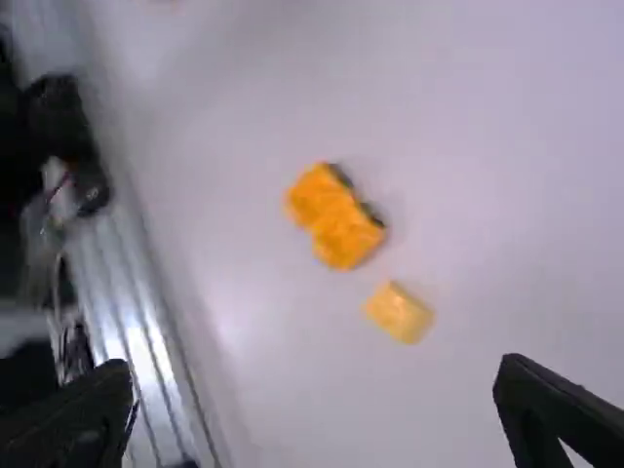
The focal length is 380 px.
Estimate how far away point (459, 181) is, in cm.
31.4
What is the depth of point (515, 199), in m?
0.295
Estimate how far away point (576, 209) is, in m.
0.276
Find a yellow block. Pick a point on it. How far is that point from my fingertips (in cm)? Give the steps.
Where the fingertips would meet: pixel (316, 378), depth ≈ 9.5 cm
Yellow block: pixel (395, 311), depth ≈ 32.6 cm
Forward = object depth - fingertip depth = 32.6 - 9.5 = 23.1 cm
Right of the fingertips ≈ 6.9 cm
Down from the fingertips ≈ 2.7 cm
Distance = √(forward² + right² + down²) = √(23.1² + 6.9² + 2.7²) = 24.3 cm
